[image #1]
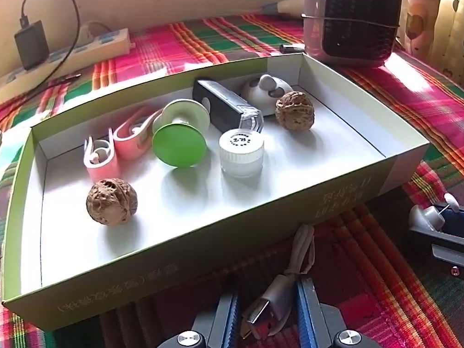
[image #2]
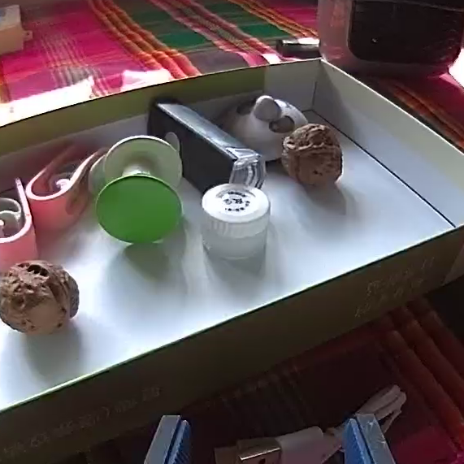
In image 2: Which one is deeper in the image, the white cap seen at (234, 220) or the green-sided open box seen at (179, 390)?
The white cap.
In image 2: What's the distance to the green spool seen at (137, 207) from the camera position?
About 18.3 cm.
